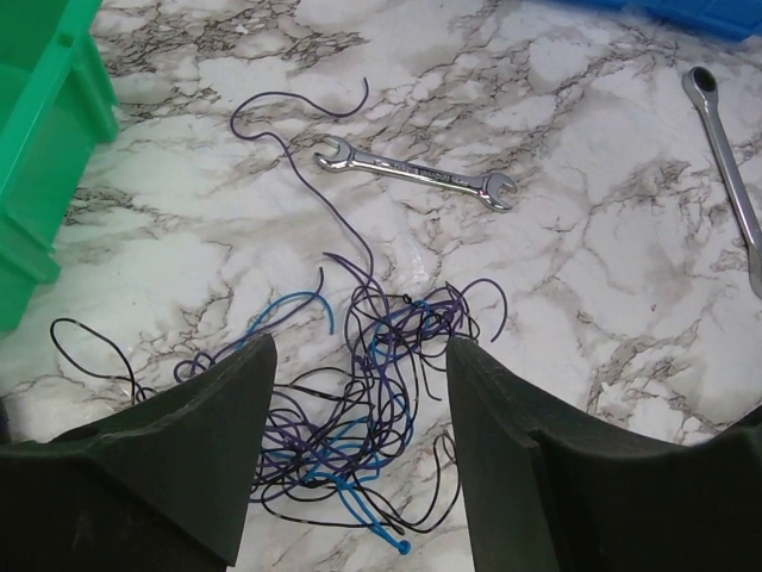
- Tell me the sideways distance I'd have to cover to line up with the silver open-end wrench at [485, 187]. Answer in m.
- Right: 0.081m.
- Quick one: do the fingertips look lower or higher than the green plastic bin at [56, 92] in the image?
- Lower.
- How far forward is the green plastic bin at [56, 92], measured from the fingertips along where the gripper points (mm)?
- 112mm.
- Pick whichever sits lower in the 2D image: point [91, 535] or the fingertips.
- Point [91, 535].
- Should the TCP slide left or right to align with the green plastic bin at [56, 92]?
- Left.
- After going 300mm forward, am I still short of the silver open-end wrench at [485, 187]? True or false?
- False.
